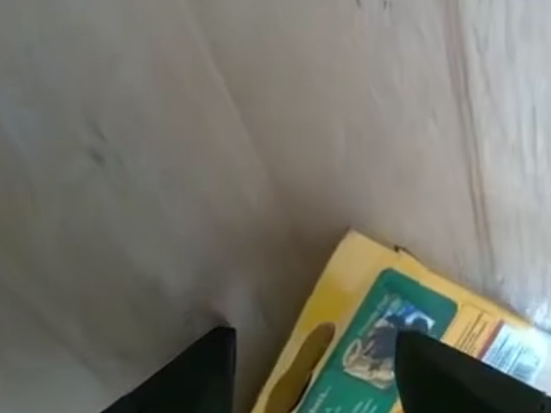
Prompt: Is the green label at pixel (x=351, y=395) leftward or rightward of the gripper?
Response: Right

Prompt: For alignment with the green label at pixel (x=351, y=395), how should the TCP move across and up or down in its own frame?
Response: 0.4 in right, then 0.8 in down

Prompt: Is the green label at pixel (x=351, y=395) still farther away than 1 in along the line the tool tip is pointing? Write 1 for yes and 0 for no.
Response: 0

